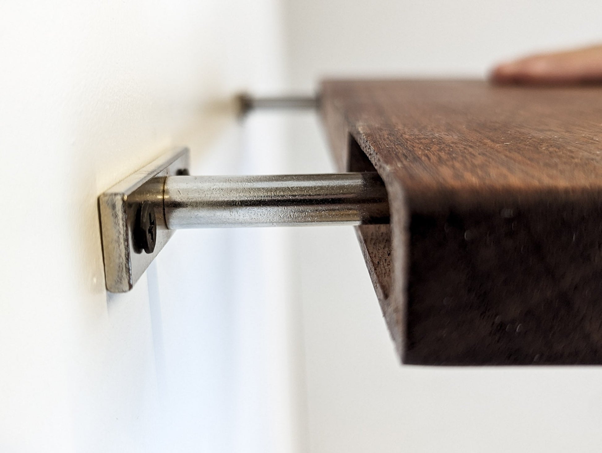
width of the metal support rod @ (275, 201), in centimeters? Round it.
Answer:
I'd estimate 1 centimeter.
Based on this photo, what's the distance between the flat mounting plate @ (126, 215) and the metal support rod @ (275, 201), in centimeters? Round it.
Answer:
Estimated: 3 centimeters.
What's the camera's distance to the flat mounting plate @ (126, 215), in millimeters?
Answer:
Depth: 165 millimeters.
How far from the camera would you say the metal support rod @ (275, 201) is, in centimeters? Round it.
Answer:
That's 17 centimeters.
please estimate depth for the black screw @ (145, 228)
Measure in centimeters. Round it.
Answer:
The camera is 17 centimeters from the black screw @ (145, 228).
